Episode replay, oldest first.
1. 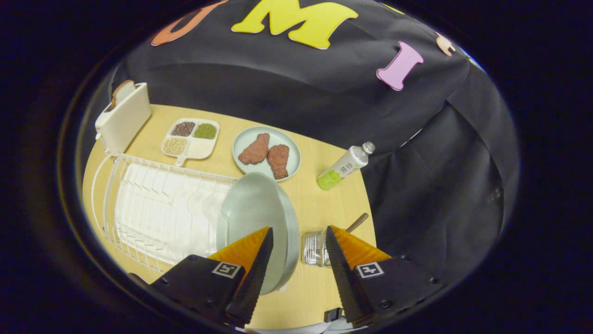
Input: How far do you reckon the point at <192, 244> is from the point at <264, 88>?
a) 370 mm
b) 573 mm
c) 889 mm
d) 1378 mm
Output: b
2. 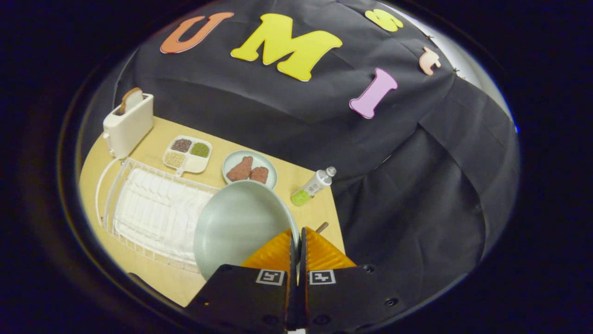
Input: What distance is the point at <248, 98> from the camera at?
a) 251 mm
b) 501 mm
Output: b
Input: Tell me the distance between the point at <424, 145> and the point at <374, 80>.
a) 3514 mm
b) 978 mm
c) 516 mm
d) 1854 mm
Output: c
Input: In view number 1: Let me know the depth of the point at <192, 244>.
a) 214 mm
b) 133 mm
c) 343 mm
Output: a
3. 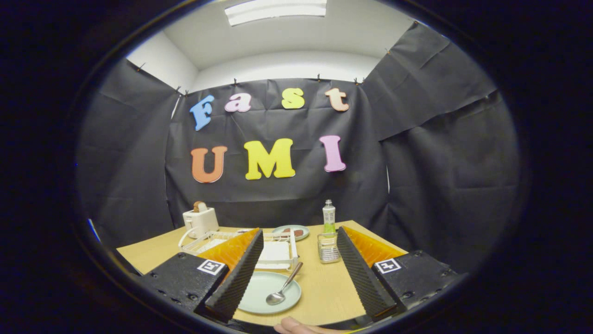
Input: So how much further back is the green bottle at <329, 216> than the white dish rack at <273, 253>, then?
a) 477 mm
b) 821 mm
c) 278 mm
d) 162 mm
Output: d
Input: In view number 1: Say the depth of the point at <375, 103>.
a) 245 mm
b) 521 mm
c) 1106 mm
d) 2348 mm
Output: b
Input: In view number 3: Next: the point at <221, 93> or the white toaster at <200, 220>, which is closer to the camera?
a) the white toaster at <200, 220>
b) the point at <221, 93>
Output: a
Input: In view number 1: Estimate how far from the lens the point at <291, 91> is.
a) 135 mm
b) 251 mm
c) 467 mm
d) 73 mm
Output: c
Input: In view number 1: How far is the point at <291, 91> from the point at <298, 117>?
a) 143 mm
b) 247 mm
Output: a
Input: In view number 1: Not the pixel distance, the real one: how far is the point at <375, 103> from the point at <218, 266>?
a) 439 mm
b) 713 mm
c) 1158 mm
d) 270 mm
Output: b
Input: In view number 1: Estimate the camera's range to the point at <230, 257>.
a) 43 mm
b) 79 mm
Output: b
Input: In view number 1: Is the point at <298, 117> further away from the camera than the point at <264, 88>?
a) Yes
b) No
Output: a
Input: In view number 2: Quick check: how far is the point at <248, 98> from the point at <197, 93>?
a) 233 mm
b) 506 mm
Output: a
